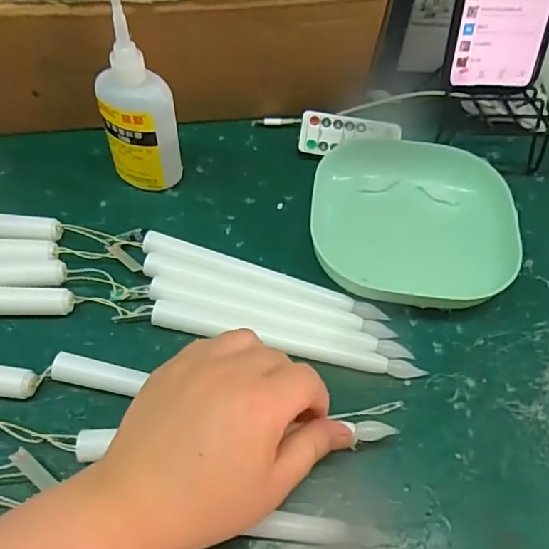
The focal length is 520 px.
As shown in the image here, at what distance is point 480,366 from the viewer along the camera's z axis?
0.337 meters

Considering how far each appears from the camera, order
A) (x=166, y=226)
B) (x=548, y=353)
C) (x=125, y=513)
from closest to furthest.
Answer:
(x=125, y=513) < (x=548, y=353) < (x=166, y=226)

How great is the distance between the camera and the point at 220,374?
0.238 m

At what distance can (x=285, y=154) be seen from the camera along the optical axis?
44.0 centimetres

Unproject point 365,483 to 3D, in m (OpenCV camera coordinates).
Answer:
(0.052, 0.118, 0.293)

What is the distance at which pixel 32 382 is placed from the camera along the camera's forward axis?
1.003 ft

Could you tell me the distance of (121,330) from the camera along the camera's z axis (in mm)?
338

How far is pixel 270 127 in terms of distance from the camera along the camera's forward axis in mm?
460

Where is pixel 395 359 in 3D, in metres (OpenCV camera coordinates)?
(0.077, 0.054, 0.329)

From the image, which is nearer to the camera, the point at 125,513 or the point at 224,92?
the point at 125,513

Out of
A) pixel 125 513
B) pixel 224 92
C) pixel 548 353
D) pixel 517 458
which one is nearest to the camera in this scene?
pixel 125 513

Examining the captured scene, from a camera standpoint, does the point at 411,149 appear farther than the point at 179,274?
Yes

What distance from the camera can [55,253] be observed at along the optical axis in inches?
14.18

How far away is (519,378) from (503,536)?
9.8 centimetres

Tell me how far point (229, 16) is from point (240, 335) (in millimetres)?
240

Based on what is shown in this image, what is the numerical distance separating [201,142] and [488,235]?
24.9 centimetres

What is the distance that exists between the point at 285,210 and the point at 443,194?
0.410 ft

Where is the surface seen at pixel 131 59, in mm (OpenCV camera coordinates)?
(-94, -141, 337)

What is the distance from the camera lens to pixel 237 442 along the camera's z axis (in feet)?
0.725

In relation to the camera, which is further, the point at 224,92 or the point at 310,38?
the point at 224,92

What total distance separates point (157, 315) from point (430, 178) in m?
0.240

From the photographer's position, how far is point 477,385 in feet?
1.080

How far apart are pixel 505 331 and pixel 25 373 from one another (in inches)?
12.15
